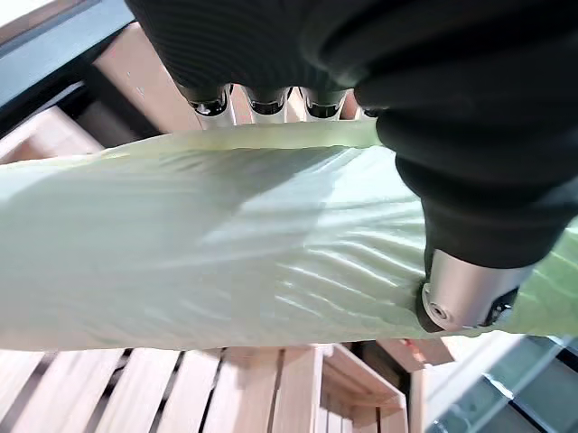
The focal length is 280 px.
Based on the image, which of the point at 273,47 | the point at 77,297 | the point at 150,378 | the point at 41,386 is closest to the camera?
the point at 273,47

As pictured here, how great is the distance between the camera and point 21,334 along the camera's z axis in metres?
0.111

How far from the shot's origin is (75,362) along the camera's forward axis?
0.320 metres

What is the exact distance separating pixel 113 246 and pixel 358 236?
9.2cm

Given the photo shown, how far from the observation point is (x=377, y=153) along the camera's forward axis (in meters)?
0.123

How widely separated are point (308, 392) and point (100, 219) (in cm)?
44.5

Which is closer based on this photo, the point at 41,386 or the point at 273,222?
the point at 273,222

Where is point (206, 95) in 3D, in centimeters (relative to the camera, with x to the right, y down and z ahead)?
(-3.3, -5.2, 10.6)

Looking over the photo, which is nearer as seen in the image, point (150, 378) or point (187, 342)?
point (187, 342)

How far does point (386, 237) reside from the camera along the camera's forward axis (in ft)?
0.359

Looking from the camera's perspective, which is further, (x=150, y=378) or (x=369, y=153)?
(x=150, y=378)

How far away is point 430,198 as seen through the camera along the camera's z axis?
6.1 centimetres

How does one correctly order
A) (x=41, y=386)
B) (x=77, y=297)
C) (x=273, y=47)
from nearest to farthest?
(x=273, y=47) < (x=77, y=297) < (x=41, y=386)

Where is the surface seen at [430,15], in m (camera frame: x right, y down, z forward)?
(0.018, -0.030, 0.038)

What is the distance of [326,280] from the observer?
0.351 feet

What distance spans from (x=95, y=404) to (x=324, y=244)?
38.0cm

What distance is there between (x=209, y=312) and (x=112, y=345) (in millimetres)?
47

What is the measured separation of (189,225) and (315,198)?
5.1 centimetres

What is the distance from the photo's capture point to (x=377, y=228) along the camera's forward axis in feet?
0.363

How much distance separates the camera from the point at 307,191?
0.115 m

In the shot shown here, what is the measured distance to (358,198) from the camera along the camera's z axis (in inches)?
4.50

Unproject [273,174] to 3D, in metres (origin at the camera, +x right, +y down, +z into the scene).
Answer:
(-0.009, -0.024, 0.117)

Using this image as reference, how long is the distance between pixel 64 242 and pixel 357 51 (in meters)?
0.117
